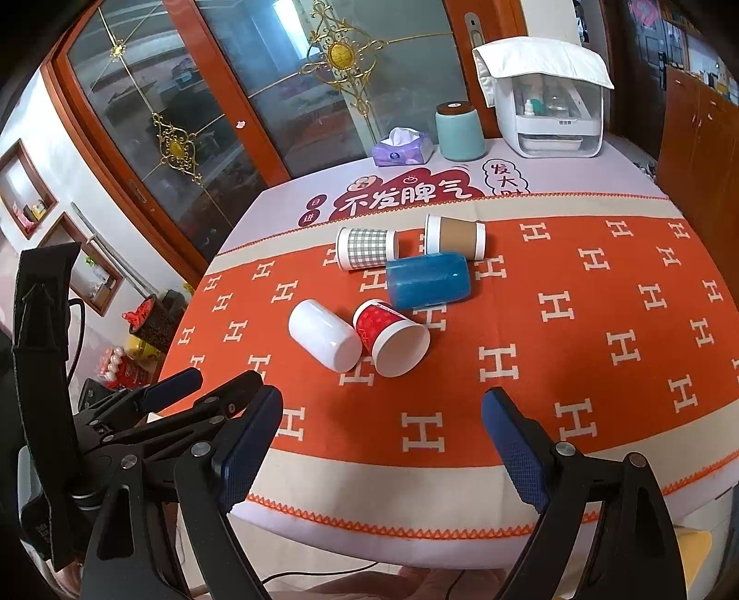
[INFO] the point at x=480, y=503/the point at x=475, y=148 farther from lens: The point at x=475, y=148.
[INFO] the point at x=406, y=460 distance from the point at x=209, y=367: 39.6 centimeters.
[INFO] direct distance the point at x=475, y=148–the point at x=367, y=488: 70.8 centimeters.
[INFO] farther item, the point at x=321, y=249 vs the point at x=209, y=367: The point at x=321, y=249.
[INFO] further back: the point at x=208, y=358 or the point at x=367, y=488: The point at x=208, y=358.
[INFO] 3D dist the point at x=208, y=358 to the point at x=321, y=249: 31.3 centimeters.
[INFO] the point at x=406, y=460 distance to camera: 28.4 centimeters.
